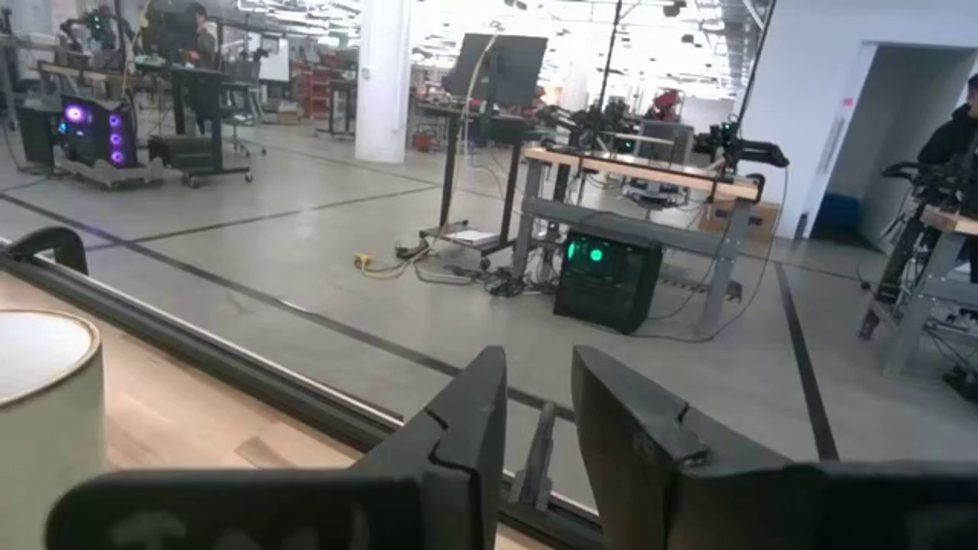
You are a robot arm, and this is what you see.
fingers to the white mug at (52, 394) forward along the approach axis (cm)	6.4
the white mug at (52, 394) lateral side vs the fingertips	left
